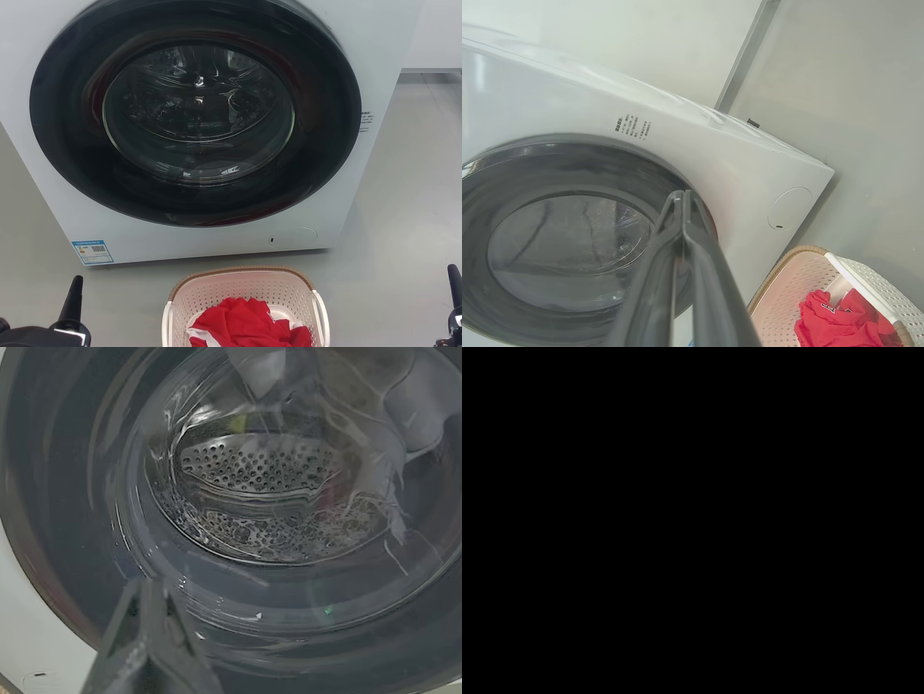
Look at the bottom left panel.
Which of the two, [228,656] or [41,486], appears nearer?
[41,486]

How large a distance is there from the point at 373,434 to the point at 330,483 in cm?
5.5

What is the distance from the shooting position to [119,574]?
398mm

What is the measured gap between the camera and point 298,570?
1.518ft

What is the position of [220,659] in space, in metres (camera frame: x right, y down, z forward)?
(-0.010, 0.151, 0.463)

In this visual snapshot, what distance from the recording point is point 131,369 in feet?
1.00

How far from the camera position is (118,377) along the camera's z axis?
306 millimetres

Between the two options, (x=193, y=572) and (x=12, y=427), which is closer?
(x=12, y=427)

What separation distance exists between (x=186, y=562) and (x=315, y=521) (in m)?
0.13

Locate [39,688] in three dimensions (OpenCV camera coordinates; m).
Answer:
(-0.263, 0.233, 0.546)

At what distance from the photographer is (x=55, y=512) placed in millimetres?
347

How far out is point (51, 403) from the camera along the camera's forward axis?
300 mm

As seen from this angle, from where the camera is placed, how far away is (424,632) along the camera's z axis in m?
0.44

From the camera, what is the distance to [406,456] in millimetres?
383

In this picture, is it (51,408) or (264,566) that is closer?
(51,408)

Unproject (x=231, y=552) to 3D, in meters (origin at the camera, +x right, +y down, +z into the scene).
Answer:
(0.001, 0.033, 0.455)

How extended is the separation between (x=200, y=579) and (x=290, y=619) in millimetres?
104

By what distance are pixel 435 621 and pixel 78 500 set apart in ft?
1.12

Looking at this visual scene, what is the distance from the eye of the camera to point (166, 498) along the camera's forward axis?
1.349 ft

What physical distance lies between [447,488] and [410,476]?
2.8 centimetres

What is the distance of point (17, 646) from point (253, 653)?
29.0 centimetres
